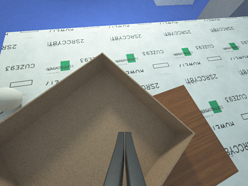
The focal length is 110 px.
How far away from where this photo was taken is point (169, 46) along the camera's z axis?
39.8 centimetres

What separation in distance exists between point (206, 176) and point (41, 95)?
0.406m

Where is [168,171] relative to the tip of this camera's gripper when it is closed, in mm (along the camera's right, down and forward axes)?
(76, 77, 51)

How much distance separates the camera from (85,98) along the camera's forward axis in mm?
296

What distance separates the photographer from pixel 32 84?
0.989ft

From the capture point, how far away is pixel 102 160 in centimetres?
24.4

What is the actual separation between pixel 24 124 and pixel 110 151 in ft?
0.665

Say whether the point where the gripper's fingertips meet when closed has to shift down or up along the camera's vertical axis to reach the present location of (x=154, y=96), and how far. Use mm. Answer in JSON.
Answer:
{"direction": "up", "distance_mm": 50}

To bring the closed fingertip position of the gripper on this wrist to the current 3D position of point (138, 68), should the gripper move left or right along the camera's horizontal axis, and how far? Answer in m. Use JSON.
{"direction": "right", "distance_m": 0.046}

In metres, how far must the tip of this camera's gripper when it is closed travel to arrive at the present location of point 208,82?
0.359

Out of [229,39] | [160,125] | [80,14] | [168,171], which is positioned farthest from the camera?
[80,14]

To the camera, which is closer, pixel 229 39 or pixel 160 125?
pixel 160 125

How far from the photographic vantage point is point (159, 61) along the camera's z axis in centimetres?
36.8

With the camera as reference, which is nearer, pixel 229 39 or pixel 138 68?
pixel 138 68

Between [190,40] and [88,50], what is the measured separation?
1.258 feet

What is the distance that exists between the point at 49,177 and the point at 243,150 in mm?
467

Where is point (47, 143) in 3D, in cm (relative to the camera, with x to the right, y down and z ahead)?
(-17.4, 11.6, 24.8)

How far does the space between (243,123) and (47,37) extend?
66.3 centimetres

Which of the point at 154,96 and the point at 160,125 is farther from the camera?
the point at 154,96

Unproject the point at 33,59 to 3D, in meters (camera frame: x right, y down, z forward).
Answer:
(-0.276, -0.103, 0.333)

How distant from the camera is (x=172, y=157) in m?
0.212

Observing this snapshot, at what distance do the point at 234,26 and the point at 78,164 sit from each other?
77.2 cm

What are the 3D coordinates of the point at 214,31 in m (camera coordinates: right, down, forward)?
(0.374, -0.255, 0.450)

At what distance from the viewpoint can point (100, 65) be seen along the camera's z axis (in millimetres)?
305

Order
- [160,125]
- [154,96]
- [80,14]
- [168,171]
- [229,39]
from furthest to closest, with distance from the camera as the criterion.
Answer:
[80,14] → [229,39] → [154,96] → [160,125] → [168,171]

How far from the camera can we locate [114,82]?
12.63 inches

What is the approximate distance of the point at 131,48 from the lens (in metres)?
0.380
